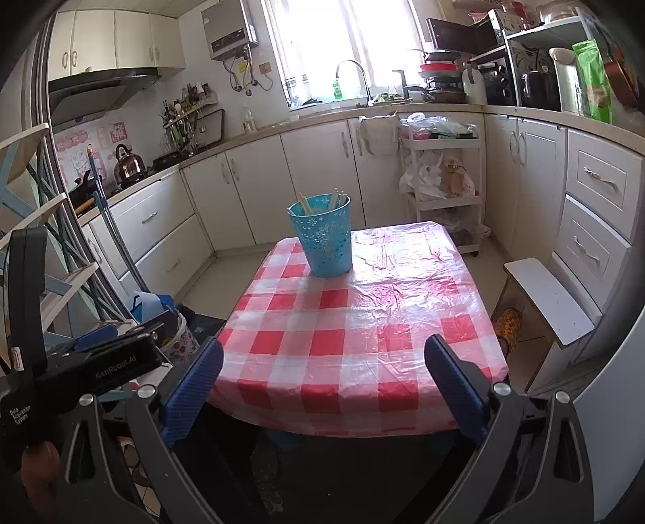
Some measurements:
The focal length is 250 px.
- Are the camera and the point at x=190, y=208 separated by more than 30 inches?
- Yes
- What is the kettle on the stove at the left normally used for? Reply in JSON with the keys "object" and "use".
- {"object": "kettle", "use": "boiling water"}
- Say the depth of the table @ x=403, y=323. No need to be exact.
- 16 inches
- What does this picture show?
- A wide-angle view of a kitchen with white cabinets around a table in a checkered cover, with a gripper's two black jaws in the foreground.
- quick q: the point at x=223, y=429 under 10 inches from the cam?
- No
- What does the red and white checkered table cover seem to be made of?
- It seems to be made of shiny plastic or vinyl.
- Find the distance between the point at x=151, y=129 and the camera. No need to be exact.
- 60 inches
